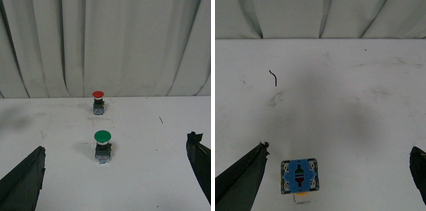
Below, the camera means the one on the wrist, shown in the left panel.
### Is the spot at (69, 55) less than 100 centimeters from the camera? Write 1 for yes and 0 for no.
1

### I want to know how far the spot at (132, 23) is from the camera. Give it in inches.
21.7 inches or so.

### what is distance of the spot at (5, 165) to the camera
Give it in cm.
It's roughly 41.2 centimeters from the lens.

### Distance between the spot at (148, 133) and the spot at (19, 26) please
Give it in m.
I'd say 0.523 meters.

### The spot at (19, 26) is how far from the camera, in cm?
Roughly 54.2 centimeters.

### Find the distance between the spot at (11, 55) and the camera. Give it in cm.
The spot at (11, 55) sits about 59.9 centimeters away.

